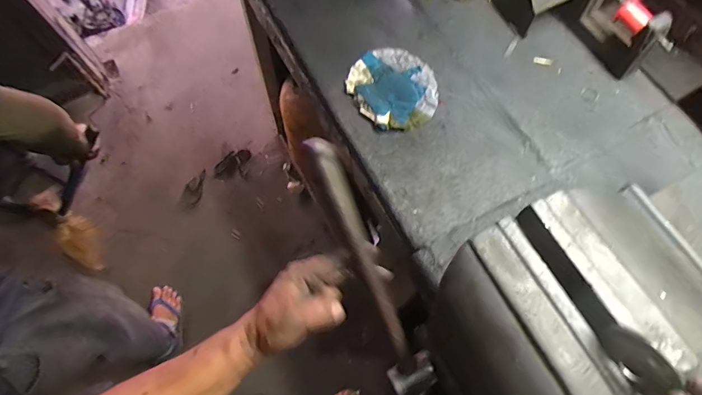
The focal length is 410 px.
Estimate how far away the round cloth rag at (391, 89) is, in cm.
82.0
